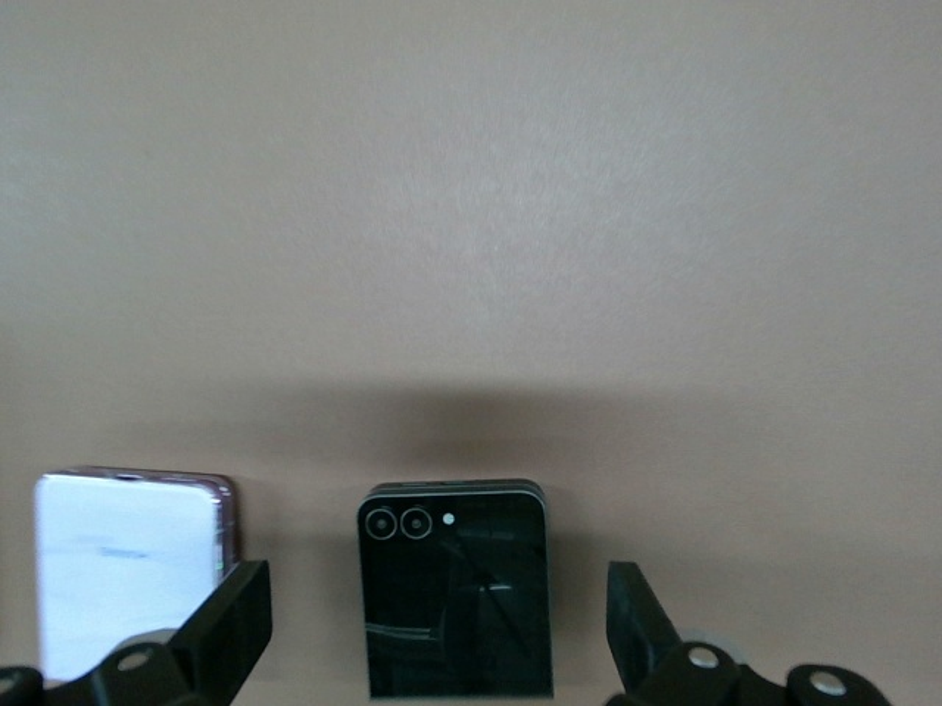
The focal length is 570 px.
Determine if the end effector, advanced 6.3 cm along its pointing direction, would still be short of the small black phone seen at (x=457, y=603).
No.
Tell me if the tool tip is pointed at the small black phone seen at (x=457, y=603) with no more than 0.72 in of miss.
No.
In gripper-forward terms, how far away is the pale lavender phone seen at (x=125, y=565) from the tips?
0.053 m or so.
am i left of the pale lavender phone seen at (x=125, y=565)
No.
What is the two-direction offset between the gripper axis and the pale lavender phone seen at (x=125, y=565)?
Move 0.125 m to the left and 0.022 m down.
